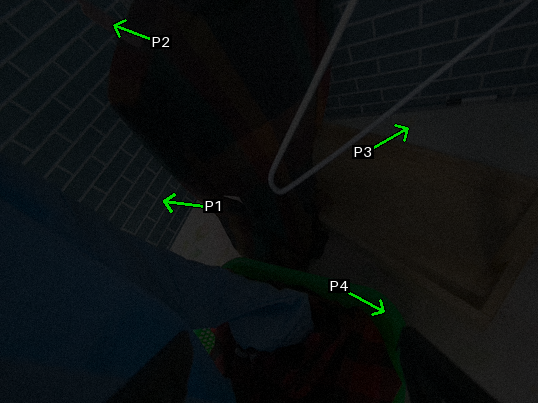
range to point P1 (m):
0.815
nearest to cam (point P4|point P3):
point P4
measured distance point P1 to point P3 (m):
0.777
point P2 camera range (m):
0.298
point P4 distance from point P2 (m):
0.491
